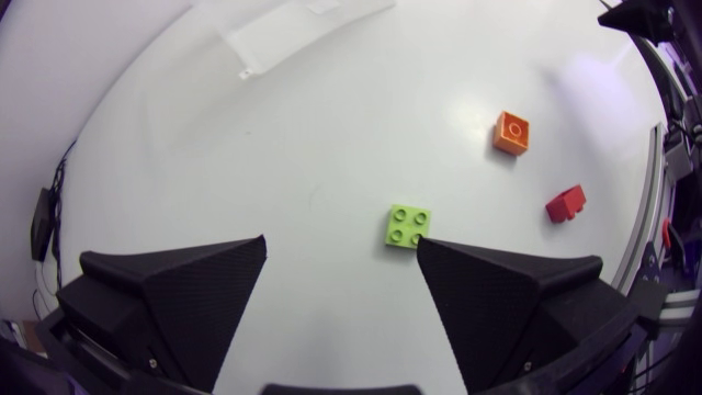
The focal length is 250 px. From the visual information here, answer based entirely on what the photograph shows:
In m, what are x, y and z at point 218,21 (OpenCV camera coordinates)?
(-0.222, -0.286, 0.346)

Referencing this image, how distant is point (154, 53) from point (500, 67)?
0.624 metres

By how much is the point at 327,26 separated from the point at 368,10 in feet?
0.210

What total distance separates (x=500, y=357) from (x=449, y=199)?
0.165 metres

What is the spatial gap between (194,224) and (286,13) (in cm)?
32.0

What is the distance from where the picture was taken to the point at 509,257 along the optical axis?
0.065 metres

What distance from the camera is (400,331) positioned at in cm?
17.4

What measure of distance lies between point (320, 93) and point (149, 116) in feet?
0.946

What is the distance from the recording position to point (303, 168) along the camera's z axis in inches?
9.08

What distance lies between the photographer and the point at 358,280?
7.62 inches

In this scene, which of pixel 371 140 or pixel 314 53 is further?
pixel 314 53

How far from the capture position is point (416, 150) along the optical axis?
0.717 feet

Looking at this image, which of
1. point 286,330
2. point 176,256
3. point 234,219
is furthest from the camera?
point 234,219

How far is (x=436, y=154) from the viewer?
215mm

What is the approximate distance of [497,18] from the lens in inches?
10.16

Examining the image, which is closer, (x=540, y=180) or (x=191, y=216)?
(x=540, y=180)

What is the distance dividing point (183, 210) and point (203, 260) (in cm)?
21.9

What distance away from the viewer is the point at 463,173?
0.205 metres

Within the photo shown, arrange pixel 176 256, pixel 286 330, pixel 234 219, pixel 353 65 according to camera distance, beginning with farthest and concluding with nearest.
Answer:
1. pixel 353 65
2. pixel 234 219
3. pixel 286 330
4. pixel 176 256

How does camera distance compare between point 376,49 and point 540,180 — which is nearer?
point 540,180

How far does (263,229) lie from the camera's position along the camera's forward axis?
219 mm

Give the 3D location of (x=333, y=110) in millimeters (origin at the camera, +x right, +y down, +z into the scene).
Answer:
(-7, -69, 244)

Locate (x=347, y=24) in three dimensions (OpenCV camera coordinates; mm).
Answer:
(8, -203, 282)
